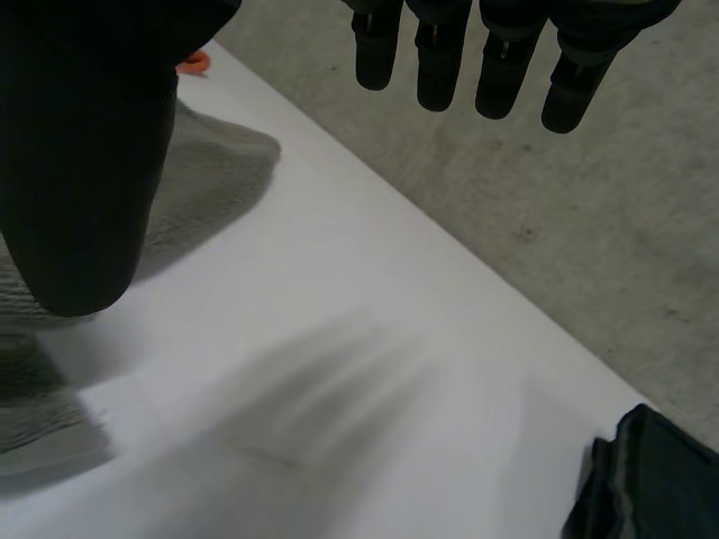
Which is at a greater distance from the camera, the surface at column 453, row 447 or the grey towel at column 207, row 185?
the grey towel at column 207, row 185
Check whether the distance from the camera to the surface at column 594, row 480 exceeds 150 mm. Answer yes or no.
yes
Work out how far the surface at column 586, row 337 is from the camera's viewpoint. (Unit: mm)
616 mm
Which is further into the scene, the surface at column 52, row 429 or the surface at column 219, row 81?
the surface at column 219, row 81
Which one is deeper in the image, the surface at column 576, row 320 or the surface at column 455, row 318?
the surface at column 576, row 320
